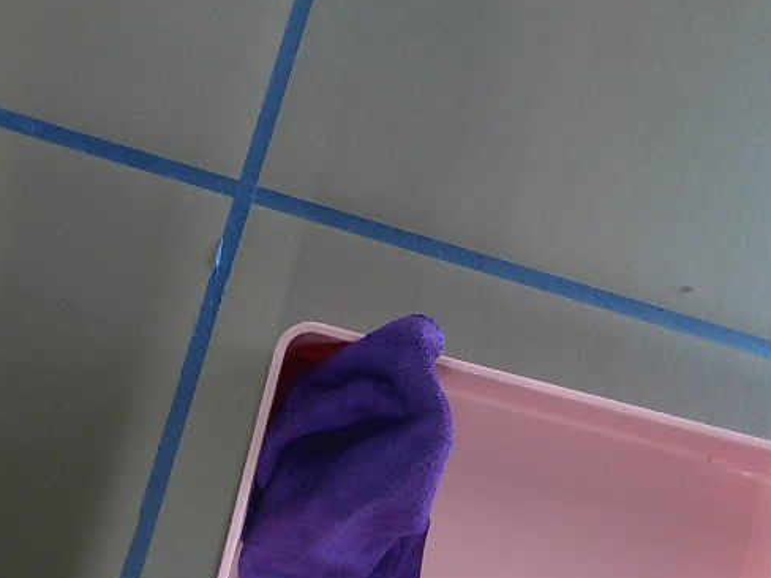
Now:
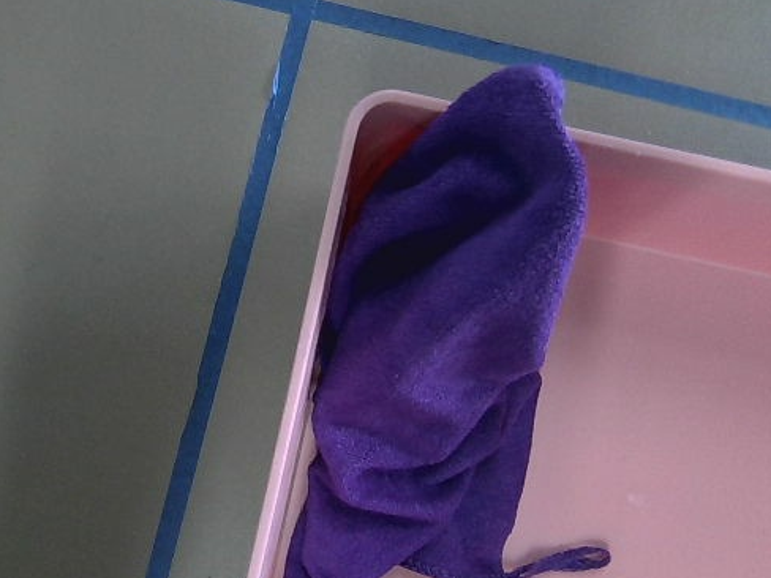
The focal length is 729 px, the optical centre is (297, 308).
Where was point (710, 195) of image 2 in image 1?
[557, 402]
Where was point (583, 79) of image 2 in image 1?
[474, 266]
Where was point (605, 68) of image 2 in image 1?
[493, 258]
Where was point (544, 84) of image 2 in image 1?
[425, 344]
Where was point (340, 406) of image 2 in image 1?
[262, 558]
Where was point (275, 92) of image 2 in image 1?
[218, 264]
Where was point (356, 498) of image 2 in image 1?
out of view
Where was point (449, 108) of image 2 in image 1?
[357, 342]
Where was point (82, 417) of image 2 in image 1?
[36, 544]
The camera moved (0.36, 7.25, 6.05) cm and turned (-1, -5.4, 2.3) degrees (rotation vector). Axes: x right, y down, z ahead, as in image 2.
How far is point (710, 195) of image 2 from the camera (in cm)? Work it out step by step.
Same point in image 1: (557, 402)
Lens distortion: small
With the camera's turn undone = (557, 402) rotated by (1, 5.4, -2.3) degrees = (640, 380)
Shift in y = 380 - 195 = 185 px
Pixels from centre = 380 - 308 = 72 px
Depth = (focal length * move down - pixels from centre * move ahead) / shift = (729 * 7.25 - 72 * 6.05) / 185 = (5285.25 - 435.6) / 185 = 4849.65 / 185 = 26.2 cm
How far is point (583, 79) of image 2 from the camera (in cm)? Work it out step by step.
Same point in image 1: (474, 266)
Lens distortion: small
With the camera's turn undone = (474, 266) rotated by (1, 5.4, -2.3) degrees = (547, 243)
Shift in y = 243 - 79 = 164 px
Pixels from centre = 243 - 308 = -65 px
Depth = (focal length * move down - pixels from centre * move ahead) / shift = (729 * 7.25 - (-65) * 6.05) / 164 = (5285.25 - (-393.25)) / 164 = 5678.5 / 164 = 34.6 cm
